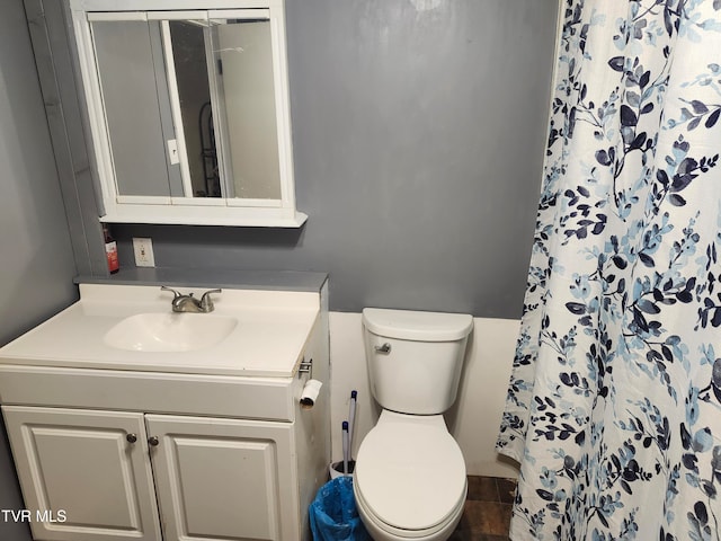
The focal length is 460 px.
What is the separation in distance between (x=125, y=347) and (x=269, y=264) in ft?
1.98

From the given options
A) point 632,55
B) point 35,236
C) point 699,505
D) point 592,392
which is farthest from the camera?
point 35,236

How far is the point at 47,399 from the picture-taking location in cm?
140

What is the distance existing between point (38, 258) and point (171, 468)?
0.86 metres

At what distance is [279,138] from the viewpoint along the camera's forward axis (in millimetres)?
1674

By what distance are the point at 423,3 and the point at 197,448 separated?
162 cm

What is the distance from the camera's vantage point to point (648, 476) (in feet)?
2.93

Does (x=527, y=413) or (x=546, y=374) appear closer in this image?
(x=546, y=374)

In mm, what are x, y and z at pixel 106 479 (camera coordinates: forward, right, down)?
(1468, -815, 671)

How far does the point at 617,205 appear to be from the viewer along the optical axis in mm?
1053

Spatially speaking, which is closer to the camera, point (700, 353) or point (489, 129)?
point (700, 353)

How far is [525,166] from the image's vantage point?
5.49 ft

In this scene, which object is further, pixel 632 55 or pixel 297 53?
pixel 297 53

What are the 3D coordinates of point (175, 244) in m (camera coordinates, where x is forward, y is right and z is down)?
(1.87, -0.76, -0.11)

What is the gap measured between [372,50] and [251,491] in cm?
153

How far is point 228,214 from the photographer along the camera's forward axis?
69.2 inches

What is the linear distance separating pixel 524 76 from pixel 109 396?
1.71 metres

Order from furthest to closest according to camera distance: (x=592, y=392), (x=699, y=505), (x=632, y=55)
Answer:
(x=592, y=392) → (x=632, y=55) → (x=699, y=505)

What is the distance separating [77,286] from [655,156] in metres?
1.91

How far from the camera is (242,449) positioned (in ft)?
4.56

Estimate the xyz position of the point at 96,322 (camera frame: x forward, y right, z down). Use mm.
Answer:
(1606, -928, 184)

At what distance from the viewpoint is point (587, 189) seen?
115cm

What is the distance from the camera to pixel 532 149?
5.42ft
